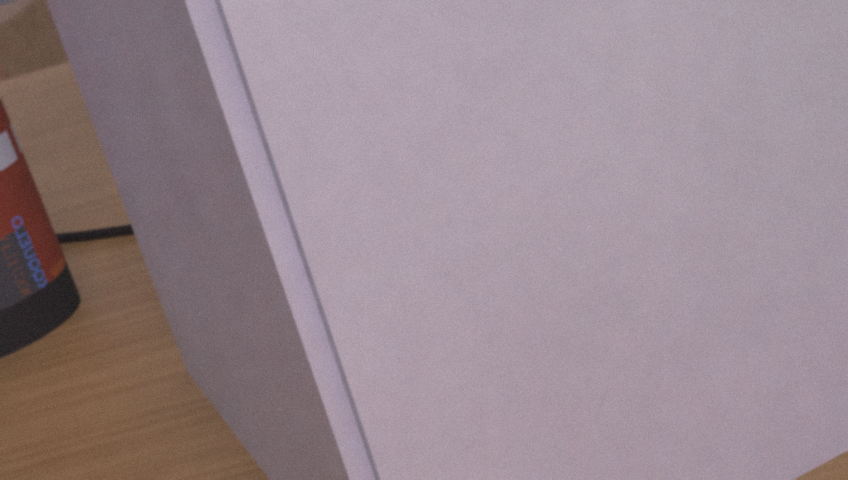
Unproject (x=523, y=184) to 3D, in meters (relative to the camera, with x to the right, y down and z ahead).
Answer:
(0.016, -0.009, 0.215)

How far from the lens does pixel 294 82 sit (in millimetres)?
196

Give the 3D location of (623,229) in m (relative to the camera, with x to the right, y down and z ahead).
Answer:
(0.034, -0.002, 0.224)

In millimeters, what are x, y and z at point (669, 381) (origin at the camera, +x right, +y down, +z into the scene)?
(43, 25, 235)

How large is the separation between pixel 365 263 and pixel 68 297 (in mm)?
276

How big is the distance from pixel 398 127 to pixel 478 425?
0.05m

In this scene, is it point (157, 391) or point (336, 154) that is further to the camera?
point (157, 391)

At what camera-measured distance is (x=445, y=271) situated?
21.3 centimetres

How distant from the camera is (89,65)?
0.32m

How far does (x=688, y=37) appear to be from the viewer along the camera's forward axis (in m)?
0.22

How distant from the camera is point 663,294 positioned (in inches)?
9.08

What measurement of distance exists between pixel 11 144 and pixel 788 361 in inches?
11.38

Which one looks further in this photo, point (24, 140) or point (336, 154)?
point (24, 140)

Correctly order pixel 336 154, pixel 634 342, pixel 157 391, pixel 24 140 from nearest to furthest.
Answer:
pixel 336 154 < pixel 634 342 < pixel 157 391 < pixel 24 140

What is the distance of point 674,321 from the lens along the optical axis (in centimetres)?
23.3

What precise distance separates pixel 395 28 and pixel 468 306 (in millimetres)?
47

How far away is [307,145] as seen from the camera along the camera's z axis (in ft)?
0.65

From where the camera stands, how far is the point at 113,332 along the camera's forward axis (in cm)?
43.1

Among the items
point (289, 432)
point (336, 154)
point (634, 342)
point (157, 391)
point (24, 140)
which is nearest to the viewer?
point (336, 154)

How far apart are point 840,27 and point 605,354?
71 millimetres

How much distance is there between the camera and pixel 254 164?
0.20m

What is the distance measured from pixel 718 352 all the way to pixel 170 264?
5.62 inches
